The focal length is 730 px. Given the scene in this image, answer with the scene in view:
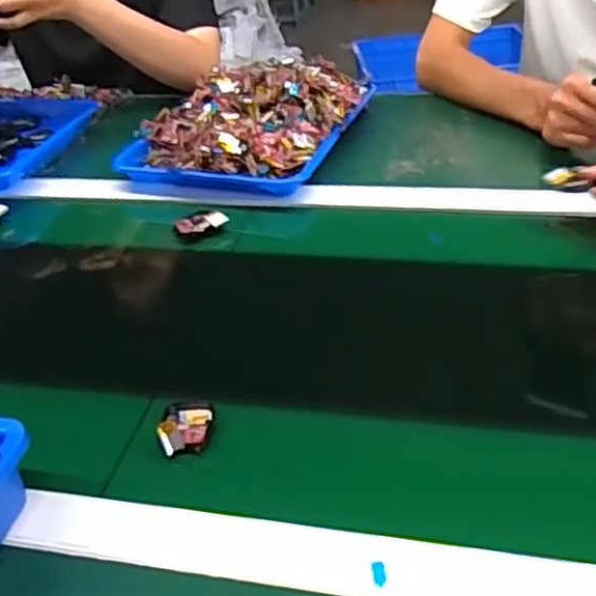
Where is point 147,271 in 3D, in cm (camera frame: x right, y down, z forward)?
(-27.5, -5.2, 133.8)

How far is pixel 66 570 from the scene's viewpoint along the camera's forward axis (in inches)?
18.45

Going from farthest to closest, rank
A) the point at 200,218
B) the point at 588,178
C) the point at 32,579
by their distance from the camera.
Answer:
the point at 200,218
the point at 588,178
the point at 32,579

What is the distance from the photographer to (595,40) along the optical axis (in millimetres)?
970

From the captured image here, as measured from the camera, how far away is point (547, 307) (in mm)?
1188

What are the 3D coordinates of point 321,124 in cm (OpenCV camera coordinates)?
(2.8, -20.6, 84.6)

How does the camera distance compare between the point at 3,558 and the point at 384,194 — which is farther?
the point at 384,194

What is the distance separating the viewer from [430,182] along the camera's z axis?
2.646 ft

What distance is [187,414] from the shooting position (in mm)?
537

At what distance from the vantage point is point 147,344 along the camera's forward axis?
4.738 ft

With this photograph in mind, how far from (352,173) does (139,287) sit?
2.133ft

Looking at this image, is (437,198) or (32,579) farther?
(437,198)

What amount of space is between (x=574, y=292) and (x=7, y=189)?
0.855 meters

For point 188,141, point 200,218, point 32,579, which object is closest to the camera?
point 32,579

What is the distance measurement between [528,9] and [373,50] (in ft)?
4.543

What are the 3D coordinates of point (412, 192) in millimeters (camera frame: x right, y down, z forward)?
(126, -118, 793)

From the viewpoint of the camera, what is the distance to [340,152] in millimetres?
838

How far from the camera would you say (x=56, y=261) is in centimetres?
110.6

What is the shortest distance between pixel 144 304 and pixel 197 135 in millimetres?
608

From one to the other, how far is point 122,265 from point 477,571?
96.4 centimetres

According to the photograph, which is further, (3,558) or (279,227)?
(279,227)

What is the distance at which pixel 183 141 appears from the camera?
2.711 ft

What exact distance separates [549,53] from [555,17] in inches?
2.14
